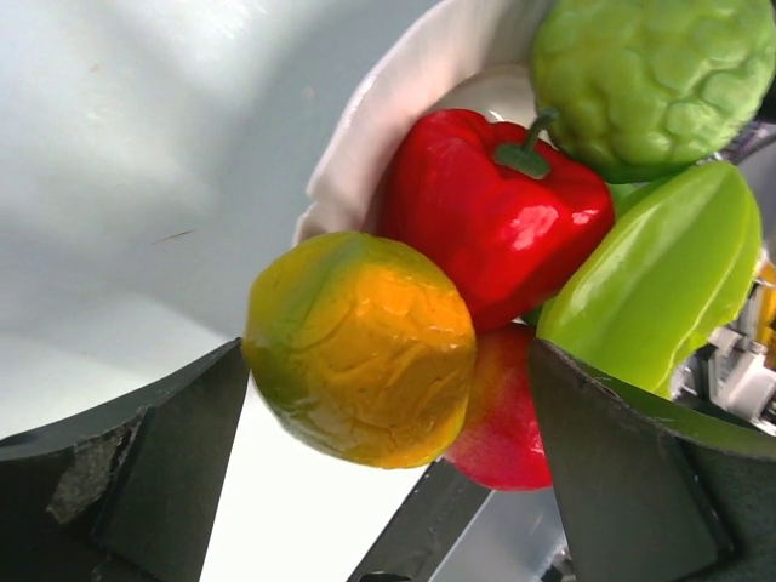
**Is the bumpy green fruit at (655, 79) positioned on the right of my jaws? Reply YES or NO.**
YES.

**To come in line with the gripper, should the long green fruit at (660, 285) be moved right or left in this photo?**
Left.

**left or right: which way does the red pepper at (496, 214) go to reach the bumpy green fruit at (655, 79)?**
Right.

**Starting from the red pepper at (496, 214), which way in the image do you go to reach the bumpy green fruit at (655, 79): up or down?**
Up.

